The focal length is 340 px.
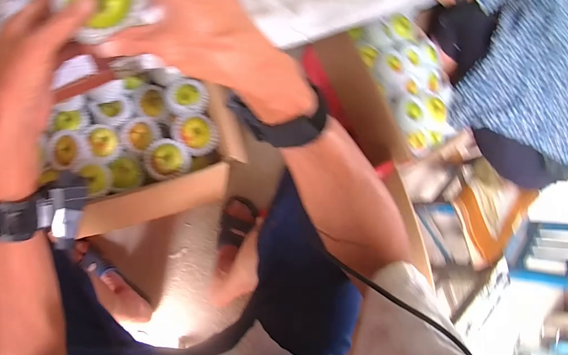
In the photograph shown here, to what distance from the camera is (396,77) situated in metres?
0.76

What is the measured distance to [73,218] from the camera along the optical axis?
0.830 feet

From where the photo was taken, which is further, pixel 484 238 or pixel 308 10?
pixel 484 238

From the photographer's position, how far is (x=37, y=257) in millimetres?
233

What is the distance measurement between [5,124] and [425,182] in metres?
1.12

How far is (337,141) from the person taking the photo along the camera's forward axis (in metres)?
0.28

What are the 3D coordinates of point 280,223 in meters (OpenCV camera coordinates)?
(-0.004, 0.063, 0.476)

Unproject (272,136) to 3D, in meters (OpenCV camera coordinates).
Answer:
(-0.009, -0.034, 0.283)

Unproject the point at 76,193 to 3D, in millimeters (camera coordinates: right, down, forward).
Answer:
(-170, 14, 246)

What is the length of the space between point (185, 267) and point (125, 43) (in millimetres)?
651

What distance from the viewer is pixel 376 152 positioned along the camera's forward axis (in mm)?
830

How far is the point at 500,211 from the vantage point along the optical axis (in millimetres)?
818

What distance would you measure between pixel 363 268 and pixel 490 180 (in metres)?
0.67

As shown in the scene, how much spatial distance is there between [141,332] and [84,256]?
23.5cm

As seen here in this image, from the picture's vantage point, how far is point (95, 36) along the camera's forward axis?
23.8 centimetres

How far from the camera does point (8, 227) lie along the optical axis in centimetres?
20.4

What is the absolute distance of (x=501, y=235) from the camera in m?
0.79

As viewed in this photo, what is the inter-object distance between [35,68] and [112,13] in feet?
0.29

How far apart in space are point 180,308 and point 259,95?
0.68 meters
